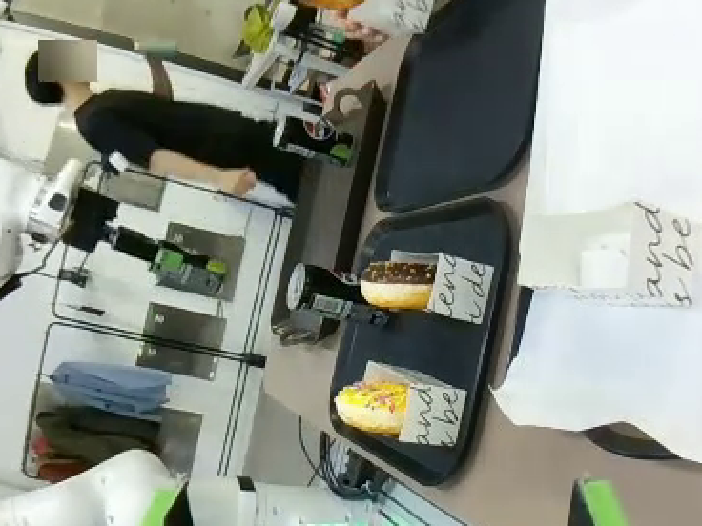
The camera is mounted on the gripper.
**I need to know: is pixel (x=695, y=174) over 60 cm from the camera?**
No.

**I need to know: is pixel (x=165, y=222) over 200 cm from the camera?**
Yes.

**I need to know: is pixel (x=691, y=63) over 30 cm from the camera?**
Yes.

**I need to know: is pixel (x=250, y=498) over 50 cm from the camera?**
Yes.

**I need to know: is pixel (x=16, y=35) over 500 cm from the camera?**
No.

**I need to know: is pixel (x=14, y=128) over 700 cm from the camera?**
No.

